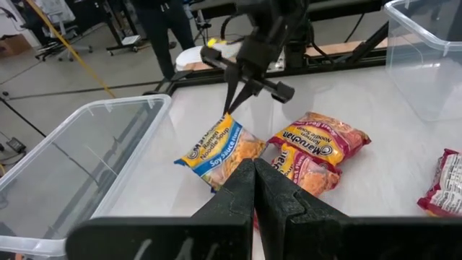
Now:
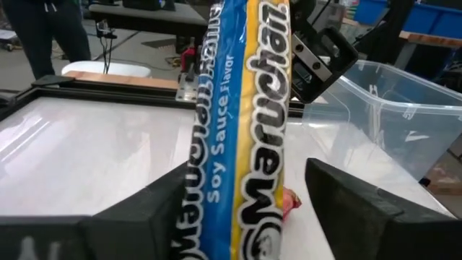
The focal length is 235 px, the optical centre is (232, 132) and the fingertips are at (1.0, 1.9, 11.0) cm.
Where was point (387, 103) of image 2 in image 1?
[451, 45]
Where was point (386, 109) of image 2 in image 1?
[454, 50]
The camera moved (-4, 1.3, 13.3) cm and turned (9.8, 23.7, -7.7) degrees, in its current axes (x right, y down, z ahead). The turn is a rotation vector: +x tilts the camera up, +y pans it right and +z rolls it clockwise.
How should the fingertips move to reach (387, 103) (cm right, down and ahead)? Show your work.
Same point in image 1: (451, 45)
Lens distortion: small
Corrected for the turn = (451, 45) rotated by (-9.8, -23.7, 7.7) degrees = (315, 120)
Parallax in x = 315 - 387 = -72 px
Pixels from centre = 315 - 232 = 83 px
Depth = (focal length × move right - pixels from centre × move ahead) / parallax = (235 × (-4) - 83 × 13.3) / (-72) = (-940 - 1103.9) / (-72) = -2043.9 / (-72) = 28.4 cm
Right of the camera ≈ 19.0 cm
Down from the camera ≈ -3.5 cm
Offset = (right, down, depth) - fingertips = (19.0, -3.5, 28.4) - (1.0, 1.9, 11.0) = (18.0, -5.4, 17.4) cm
Between the fingers? no
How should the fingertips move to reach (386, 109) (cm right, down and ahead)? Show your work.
Same point in image 1: (454, 50)
Lens distortion: small
Corrected for the turn = (454, 50) rotated by (-9.8, -23.7, 7.7) degrees = (317, 124)
Parallax in x = 317 - 386 = -69 px
Pixels from centre = 317 - 232 = 85 px
Depth = (focal length × move right - pixels from centre × move ahead) / parallax = (235 × (-4) - 85 × 13.3) / (-69) = (-940 - 1130.5) / (-69) = -2070.5 / (-69) = 30.0 cm
Right of the camera ≈ 19.9 cm
Down from the camera ≈ -3.0 cm
Offset = (right, down, depth) - fingertips = (19.9, -3.0, 30.0) - (1.0, 1.9, 11.0) = (18.9, -4.9, 19.0) cm
Between the fingers? no
